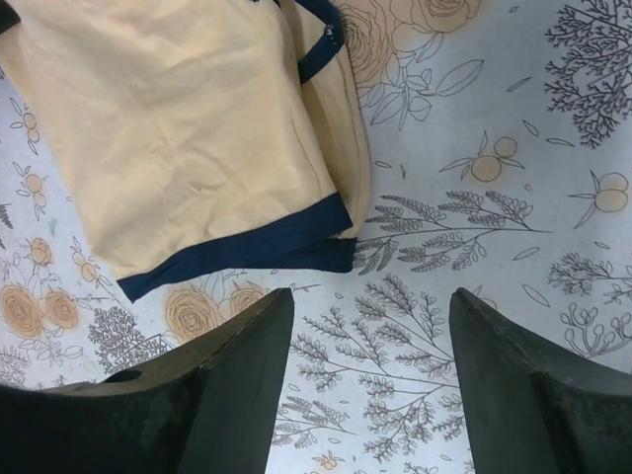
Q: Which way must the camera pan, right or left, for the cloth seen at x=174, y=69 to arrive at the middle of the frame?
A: Left
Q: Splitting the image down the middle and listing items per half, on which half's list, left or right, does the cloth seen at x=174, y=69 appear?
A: Left
